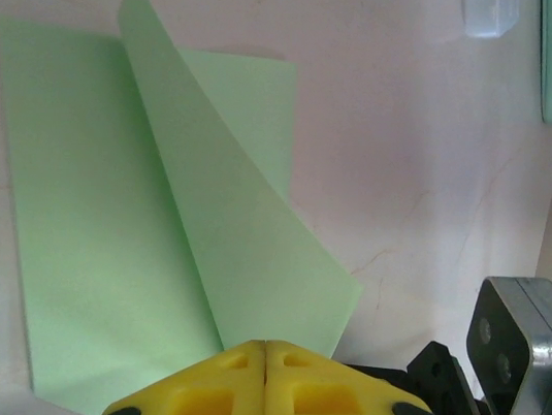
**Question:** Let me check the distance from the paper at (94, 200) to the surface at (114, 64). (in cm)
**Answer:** 3.8cm.

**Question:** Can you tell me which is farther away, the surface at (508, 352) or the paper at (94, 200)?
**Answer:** The surface at (508, 352).

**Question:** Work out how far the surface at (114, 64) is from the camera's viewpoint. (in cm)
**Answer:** 10.9cm.

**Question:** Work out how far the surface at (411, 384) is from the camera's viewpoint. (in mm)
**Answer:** 198mm.

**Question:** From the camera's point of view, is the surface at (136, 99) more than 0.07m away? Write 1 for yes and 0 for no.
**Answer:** 1

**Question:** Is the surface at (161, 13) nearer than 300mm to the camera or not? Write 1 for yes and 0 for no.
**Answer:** 1

